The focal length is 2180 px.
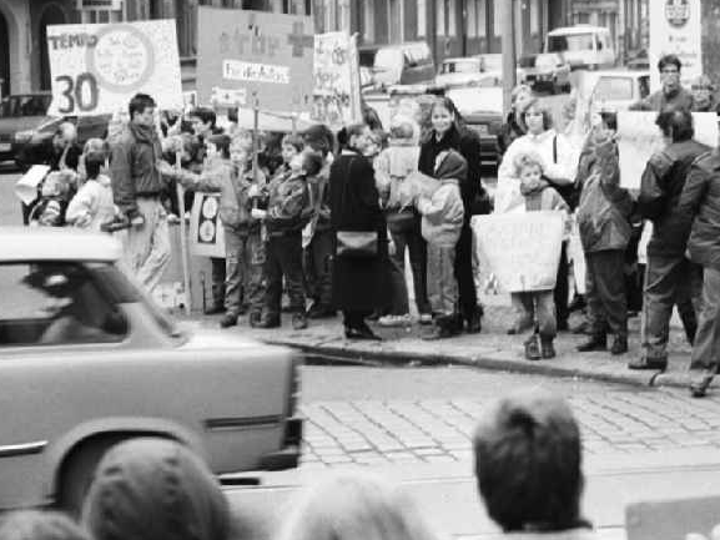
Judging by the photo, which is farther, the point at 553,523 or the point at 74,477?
the point at 74,477

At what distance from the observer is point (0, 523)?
13.0 feet

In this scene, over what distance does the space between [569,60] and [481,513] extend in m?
43.0

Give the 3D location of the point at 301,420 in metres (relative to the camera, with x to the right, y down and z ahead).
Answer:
(-0.27, 0.70, 10.11)

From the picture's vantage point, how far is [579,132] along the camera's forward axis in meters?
17.1

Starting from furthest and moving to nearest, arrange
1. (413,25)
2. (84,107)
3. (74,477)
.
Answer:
(413,25) → (84,107) → (74,477)

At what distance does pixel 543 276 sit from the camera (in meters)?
15.0

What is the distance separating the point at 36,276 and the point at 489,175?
24.6 metres

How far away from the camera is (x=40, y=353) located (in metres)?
9.71

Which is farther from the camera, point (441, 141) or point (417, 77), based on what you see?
point (417, 77)

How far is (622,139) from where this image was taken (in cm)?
1486

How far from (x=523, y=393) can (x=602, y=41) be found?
57.0 meters

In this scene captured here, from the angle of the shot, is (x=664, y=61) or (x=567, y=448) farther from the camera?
(x=664, y=61)

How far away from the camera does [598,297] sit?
50.1 feet

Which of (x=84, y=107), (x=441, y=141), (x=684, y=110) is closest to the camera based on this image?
(x=684, y=110)

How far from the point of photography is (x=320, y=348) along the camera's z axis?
645 inches

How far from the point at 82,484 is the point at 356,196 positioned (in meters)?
6.90

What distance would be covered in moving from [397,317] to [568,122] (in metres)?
2.12

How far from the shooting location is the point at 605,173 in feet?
49.0

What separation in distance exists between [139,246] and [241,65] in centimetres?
206

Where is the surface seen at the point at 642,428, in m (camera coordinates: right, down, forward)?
(1.63, 0.92, 12.61)

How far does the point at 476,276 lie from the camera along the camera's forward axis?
56.7 feet

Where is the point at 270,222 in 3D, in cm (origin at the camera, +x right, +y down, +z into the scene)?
(-71, -37, 1721)
